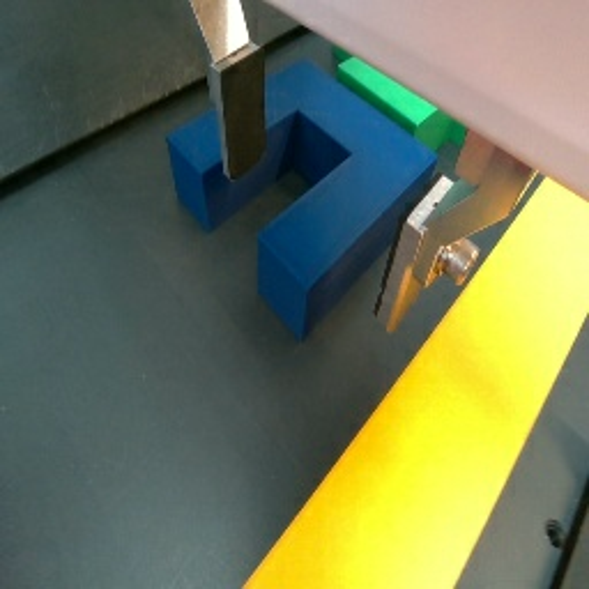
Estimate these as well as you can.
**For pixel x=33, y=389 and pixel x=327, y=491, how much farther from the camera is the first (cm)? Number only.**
4.8

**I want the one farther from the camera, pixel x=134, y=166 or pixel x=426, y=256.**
pixel x=134, y=166

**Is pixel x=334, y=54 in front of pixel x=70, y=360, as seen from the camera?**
no

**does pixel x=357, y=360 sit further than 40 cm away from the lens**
no

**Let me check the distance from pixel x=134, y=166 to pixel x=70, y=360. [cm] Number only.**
10.0

